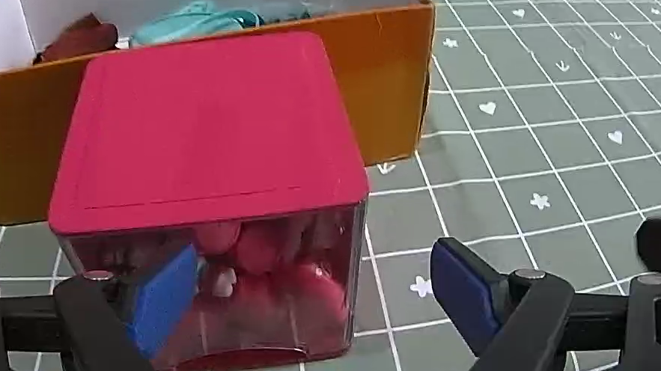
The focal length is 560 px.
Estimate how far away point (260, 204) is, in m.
0.189
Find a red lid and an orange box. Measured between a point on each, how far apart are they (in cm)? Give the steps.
Red lid: at (198, 132), depth ≈ 21.7 cm
Orange box: at (2, 108), depth ≈ 26.3 cm
Difference in the image plane ≈ 11.9 cm
Depth difference = 26.3 - 21.7 = 4.6 cm
Straight-line distance = sqrt(difference in the image plane^2 + depth difference^2) = sqrt(11.9^2 + 4.6^2) = 12.8 cm
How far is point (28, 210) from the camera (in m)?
0.311
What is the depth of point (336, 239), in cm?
20.4
